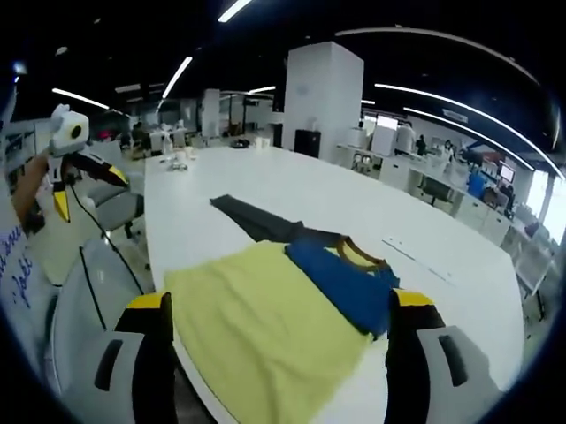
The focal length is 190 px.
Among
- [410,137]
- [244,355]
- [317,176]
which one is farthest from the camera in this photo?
[410,137]

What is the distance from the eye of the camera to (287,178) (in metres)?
0.898

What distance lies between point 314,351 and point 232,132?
622.3 cm

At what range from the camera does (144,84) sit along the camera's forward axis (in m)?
3.673

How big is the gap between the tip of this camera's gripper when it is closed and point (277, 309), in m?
0.198

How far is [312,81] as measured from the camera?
2473mm

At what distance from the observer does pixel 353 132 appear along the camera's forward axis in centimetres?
238.5

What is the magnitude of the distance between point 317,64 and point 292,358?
132.83 inches

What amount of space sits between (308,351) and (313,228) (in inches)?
13.96

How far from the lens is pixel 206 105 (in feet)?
16.460

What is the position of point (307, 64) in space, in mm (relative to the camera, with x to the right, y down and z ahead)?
(467, -2505, 2401)

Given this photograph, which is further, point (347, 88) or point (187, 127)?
point (187, 127)

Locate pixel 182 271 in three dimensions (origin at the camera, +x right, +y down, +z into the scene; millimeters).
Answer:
(-203, 124, 341)

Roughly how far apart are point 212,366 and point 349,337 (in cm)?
21.5

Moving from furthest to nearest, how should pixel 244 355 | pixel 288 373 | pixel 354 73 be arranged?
pixel 354 73, pixel 244 355, pixel 288 373

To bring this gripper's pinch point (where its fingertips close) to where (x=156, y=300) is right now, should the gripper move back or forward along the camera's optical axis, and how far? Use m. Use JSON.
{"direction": "back", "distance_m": 0.050}

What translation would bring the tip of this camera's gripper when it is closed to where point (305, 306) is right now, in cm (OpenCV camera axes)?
(3.4, 11.2, 17.1)

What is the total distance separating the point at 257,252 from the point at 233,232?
10.7cm

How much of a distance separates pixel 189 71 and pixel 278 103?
3283mm

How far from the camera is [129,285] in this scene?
294 mm

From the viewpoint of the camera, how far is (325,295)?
323 millimetres

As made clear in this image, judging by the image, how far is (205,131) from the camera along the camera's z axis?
5.336 m

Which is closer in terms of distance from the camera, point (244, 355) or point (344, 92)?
point (244, 355)

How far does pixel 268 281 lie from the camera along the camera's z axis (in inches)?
13.64

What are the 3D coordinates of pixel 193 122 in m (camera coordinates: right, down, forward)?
(-2.808, -2.931, 5.121)

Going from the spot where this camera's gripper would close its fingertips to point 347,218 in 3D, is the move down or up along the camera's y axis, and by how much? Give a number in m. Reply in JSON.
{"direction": "up", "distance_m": 0.034}
